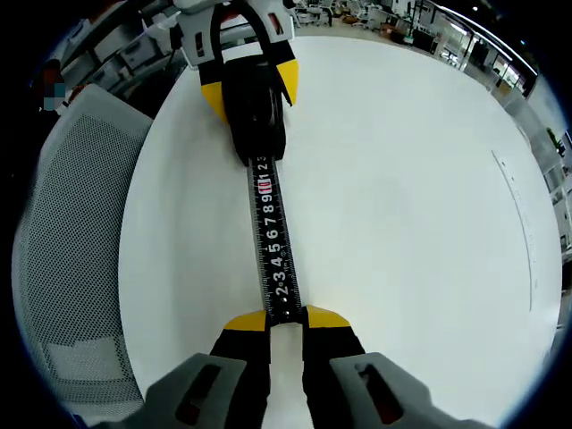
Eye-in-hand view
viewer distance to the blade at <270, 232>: 13 cm
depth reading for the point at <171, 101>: 24 cm
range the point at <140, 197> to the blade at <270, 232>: 16 cm
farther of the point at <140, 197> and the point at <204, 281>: the point at <140, 197>
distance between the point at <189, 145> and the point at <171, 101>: 16 cm
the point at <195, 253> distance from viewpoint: 14 cm
